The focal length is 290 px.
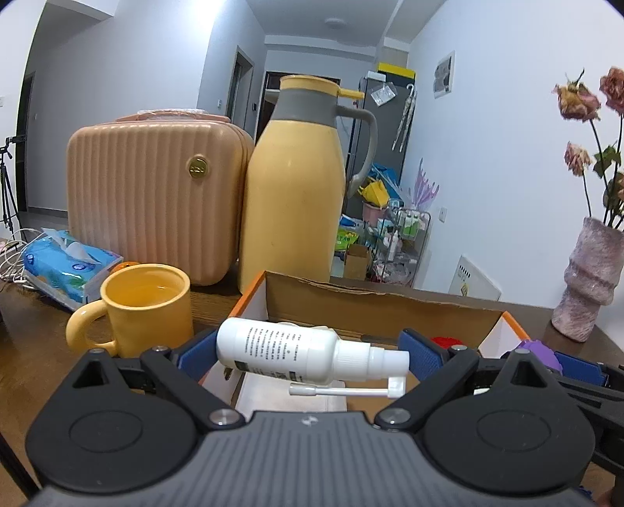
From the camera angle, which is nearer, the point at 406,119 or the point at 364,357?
the point at 364,357

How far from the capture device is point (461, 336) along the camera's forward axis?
0.342 metres

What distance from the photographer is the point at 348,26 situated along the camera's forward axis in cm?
284.7

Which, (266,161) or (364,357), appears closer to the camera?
(364,357)

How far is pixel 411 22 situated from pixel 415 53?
386mm

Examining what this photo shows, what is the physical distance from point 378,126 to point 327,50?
2.182 m

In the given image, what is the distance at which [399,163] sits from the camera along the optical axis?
271.1 centimetres

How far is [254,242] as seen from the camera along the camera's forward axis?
37.6cm

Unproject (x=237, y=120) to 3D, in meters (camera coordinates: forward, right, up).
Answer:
(3.513, -0.987, 1.874)

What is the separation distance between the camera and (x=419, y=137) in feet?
7.425

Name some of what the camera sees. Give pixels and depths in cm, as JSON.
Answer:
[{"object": "white spray bottle", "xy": [289, 351], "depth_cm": 12.5}, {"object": "blue tissue pack", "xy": [66, 269], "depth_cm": 26.5}, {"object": "peach ribbed case", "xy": [156, 195], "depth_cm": 34.1}, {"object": "yellow thermos jug", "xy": [293, 195], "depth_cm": 34.8}, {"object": "yellow mug", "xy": [152, 308], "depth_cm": 22.1}, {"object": "open cardboard box", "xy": [351, 300], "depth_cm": 34.0}]

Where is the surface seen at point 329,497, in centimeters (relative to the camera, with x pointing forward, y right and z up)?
(3.7, 0.3, -4.0)

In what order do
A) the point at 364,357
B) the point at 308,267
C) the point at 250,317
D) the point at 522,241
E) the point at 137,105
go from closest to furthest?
the point at 364,357, the point at 250,317, the point at 308,267, the point at 522,241, the point at 137,105

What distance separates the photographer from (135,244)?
366 millimetres

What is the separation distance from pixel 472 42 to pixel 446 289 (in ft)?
5.129

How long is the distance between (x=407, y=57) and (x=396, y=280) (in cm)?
273.5

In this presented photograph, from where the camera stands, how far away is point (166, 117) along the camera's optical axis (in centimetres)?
36.6

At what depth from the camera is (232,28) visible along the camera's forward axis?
2278 mm
